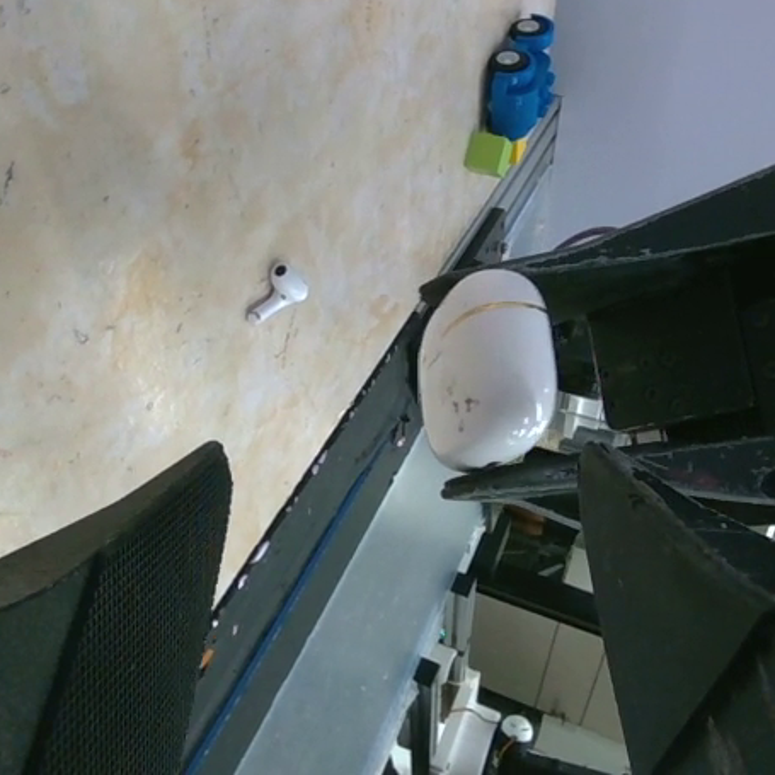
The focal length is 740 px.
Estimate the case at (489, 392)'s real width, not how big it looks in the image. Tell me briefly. About 32 mm, judging by the image.
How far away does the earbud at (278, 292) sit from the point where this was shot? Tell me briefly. It's about 308 mm away.
